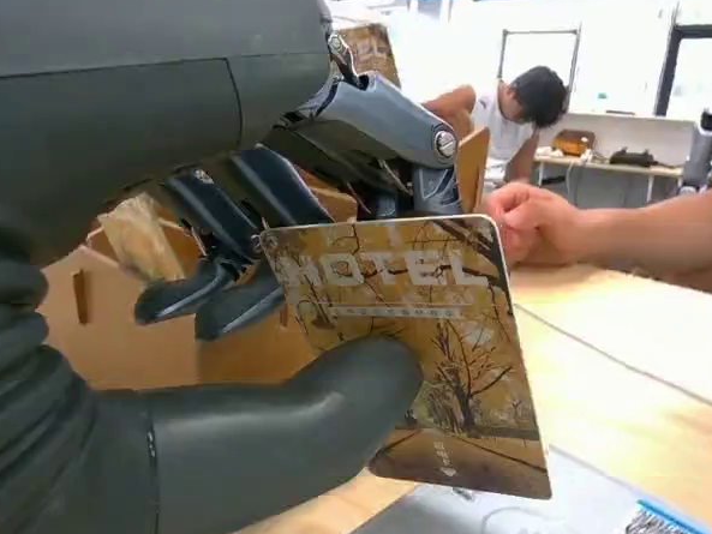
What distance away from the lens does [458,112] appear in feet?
5.771

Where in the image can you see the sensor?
[519, 529]

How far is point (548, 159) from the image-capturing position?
222.0 cm

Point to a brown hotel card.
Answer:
(425,336)

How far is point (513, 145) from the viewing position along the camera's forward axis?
1902mm

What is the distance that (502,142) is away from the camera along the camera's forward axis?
6.251 ft
